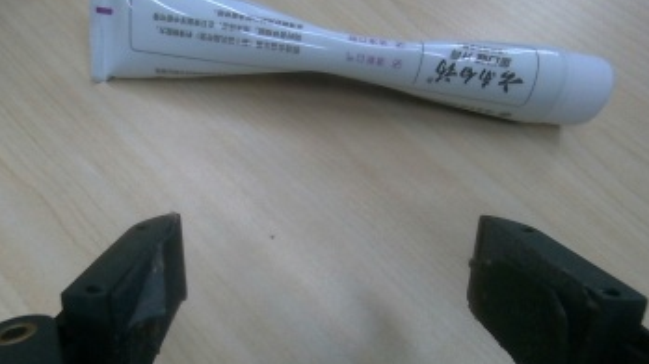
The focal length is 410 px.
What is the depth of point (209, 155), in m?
0.153
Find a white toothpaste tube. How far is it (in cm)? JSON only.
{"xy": [175, 32], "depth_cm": 14.5}
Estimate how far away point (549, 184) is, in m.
0.165
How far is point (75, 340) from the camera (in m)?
0.064
